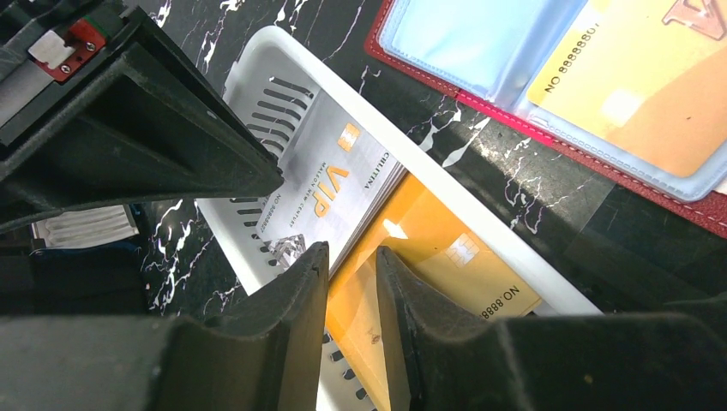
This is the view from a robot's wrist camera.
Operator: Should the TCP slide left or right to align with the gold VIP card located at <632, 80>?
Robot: Hmm, right.
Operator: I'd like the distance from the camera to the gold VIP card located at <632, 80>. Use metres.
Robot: 0.114 m from the camera.
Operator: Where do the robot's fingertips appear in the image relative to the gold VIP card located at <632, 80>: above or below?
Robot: The robot's fingertips appear below the gold VIP card located at <632, 80> in the image.
